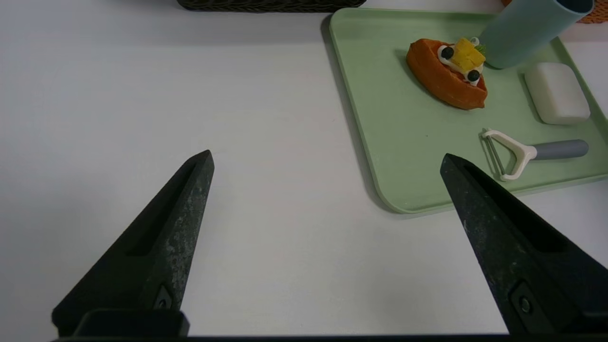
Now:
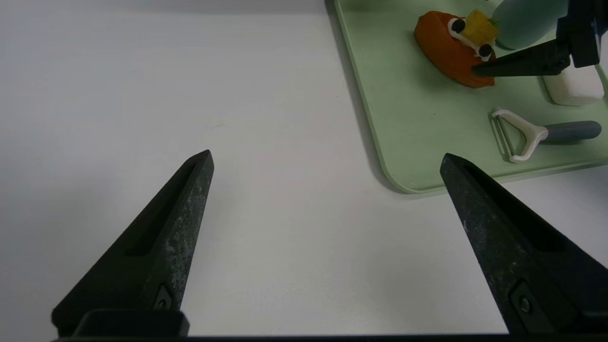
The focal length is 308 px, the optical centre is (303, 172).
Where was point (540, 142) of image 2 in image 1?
[530, 161]
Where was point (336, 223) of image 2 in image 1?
[332, 242]
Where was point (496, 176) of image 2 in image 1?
hidden
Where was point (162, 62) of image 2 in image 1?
[168, 91]
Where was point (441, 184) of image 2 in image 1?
[433, 202]
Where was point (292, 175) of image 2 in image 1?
[290, 196]
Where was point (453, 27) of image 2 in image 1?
[442, 54]
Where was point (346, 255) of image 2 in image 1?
[341, 273]
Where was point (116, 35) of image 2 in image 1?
[126, 66]
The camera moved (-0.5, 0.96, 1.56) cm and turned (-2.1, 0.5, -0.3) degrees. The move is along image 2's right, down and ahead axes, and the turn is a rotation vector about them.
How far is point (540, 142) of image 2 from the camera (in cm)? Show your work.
Same point in image 1: (530, 161)
Lens distortion: small
Corrected for the turn = (530, 161) rotated by (2.1, -0.5, 0.3) degrees = (526, 151)
Parallax in x = 526 − 540 = -14 px
Pixels from centre = 526 − 303 = 223 px
Depth = (focal length × move right − pixels from centre × move ahead) / parallax = (308 × (-0.5) − 223 × 1.56) / (-14) = (-154 − 347.88) / (-14) = -501.88 / (-14) = 35.8 cm
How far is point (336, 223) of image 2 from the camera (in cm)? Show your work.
Same point in image 1: (332, 242)
Lens distortion: small
Corrected for the turn = (332, 242) rotated by (2.1, -0.5, 0.3) degrees = (329, 230)
Parallax in x = 329 − 336 = -7 px, too small to triangulate
Depth ≈ 27.4 cm
